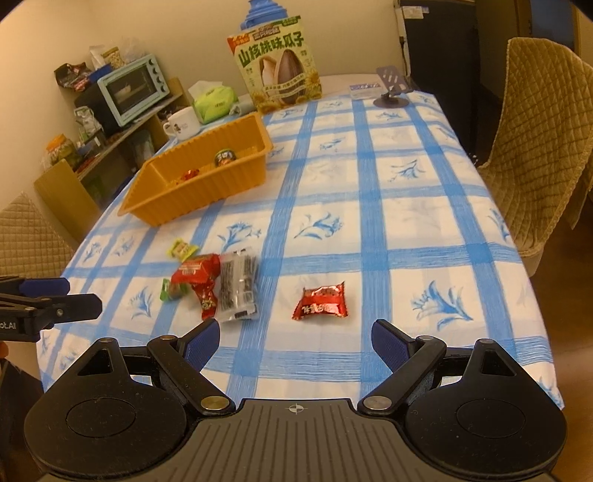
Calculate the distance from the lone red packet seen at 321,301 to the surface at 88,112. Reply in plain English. They're about 144.7 cm apart.
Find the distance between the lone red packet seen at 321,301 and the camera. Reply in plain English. That's 25.3 cm.
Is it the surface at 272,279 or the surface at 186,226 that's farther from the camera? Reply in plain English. The surface at 186,226 is further.
